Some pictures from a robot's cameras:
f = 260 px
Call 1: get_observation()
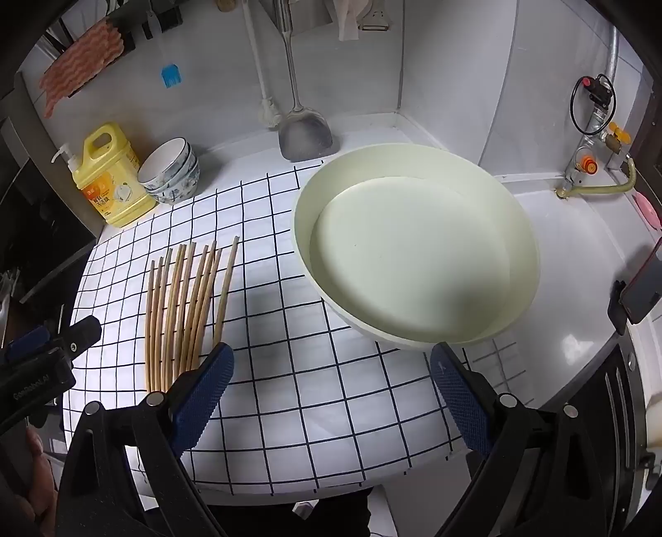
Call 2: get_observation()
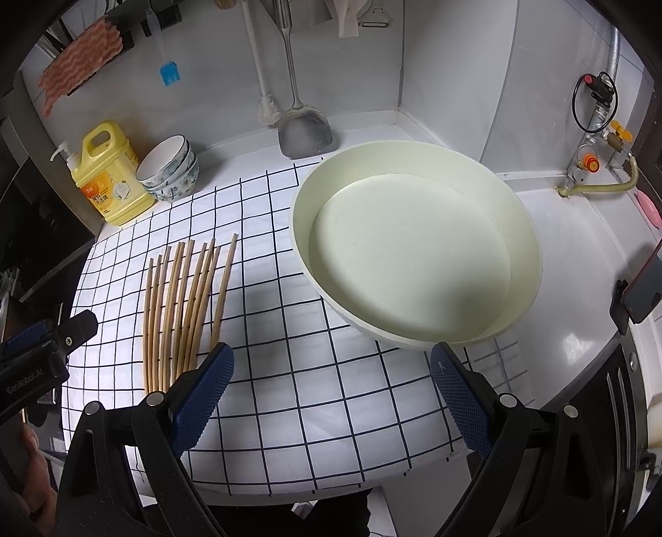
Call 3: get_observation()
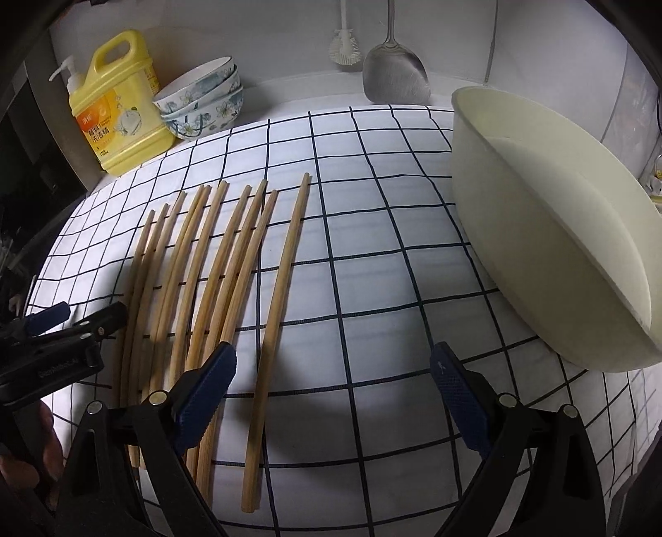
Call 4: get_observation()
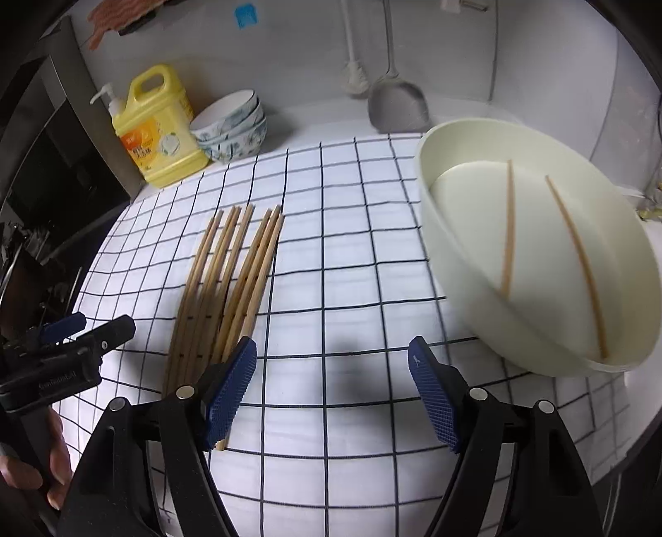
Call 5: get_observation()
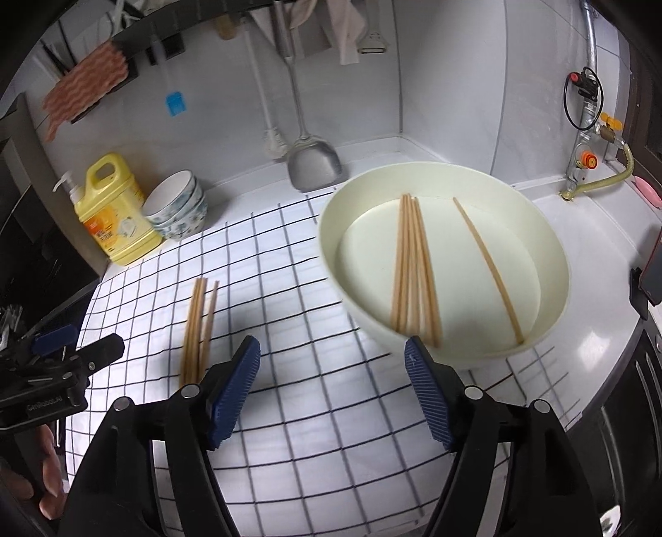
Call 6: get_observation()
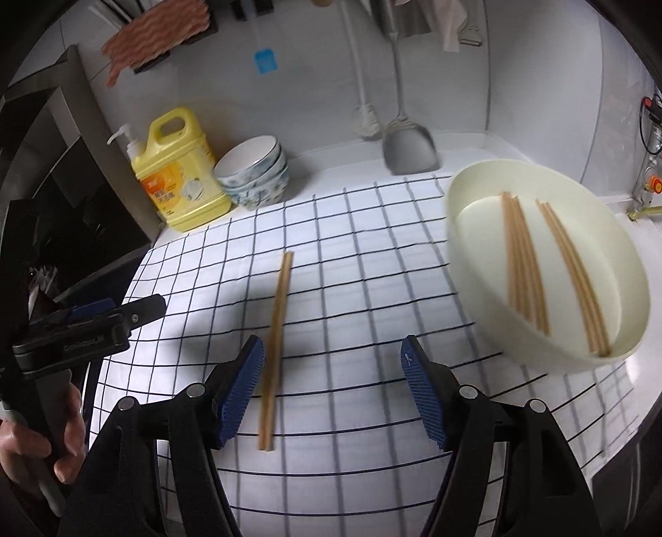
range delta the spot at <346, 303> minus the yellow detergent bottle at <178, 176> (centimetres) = -6.8
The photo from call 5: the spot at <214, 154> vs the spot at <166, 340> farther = spot at <214, 154>
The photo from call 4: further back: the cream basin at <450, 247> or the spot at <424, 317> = spot at <424, 317>
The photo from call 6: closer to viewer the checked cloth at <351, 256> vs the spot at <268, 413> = spot at <268, 413>
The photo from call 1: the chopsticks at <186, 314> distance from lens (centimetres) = 30.1
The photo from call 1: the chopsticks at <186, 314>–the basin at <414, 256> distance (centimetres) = 30.2
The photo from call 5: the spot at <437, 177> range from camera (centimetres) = 33.2
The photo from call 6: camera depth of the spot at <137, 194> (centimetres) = 38.9
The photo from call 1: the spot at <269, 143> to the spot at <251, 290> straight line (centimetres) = 33.0
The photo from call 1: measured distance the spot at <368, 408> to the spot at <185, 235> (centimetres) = 37.2
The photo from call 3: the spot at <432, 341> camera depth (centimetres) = 12.9
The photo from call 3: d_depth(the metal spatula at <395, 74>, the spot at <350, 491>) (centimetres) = 14.7
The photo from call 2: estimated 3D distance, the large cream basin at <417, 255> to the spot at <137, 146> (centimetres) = 55.9
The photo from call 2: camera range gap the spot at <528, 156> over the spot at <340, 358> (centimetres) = 4.7
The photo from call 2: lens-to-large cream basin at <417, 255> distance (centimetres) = 28.5
